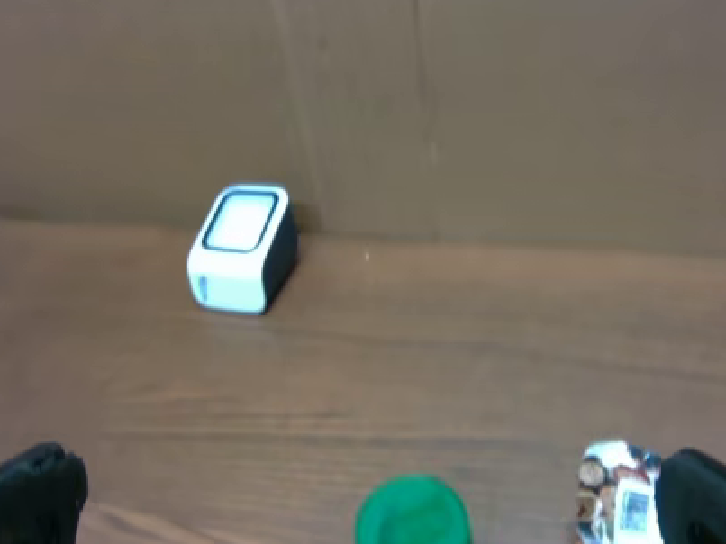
In the plane normal to the approach direction, the tool must move to align with the green-lidded jar by 17 millimeters to the right and 200 millimeters down.
The gripper's remaining advance to be level with the green-lidded jar is 165 millimeters.
